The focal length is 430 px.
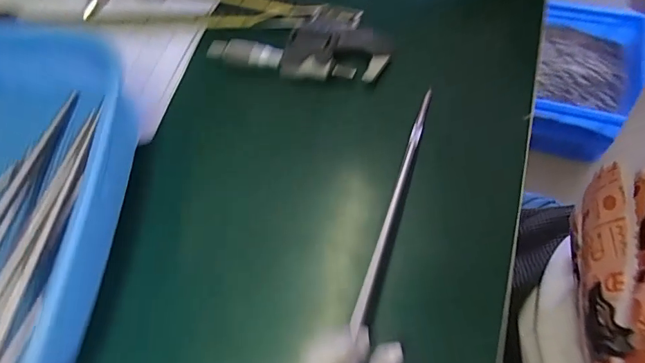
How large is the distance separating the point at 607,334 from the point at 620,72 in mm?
916

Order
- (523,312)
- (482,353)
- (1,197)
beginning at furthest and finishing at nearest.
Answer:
(482,353)
(523,312)
(1,197)

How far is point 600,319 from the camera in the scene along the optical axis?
0.255m

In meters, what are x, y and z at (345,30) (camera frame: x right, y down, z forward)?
(0.021, -0.139, 0.394)

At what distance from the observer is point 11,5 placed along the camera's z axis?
44.1 cm

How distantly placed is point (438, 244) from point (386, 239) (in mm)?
166

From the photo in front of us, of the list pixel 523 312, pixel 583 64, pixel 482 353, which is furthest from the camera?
pixel 583 64

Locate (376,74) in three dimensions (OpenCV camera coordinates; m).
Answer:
(0.046, -0.093, 0.370)

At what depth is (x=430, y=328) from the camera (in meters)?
0.441

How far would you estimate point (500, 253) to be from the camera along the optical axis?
443 mm

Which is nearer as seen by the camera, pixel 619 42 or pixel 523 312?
pixel 523 312

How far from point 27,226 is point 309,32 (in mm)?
279

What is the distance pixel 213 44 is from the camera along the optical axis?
0.396 meters

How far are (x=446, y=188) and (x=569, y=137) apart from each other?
26.94 inches

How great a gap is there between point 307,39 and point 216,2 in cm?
10.9

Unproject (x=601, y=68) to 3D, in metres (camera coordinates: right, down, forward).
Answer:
(0.611, -0.247, 0.937)

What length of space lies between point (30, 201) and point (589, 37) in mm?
1121

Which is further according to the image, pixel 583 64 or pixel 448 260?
pixel 583 64

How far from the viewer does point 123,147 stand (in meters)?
0.386

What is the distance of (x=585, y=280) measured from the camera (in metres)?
0.280

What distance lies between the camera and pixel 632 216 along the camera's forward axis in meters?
0.257

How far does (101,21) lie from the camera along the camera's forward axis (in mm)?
423

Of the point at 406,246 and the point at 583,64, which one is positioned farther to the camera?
the point at 583,64
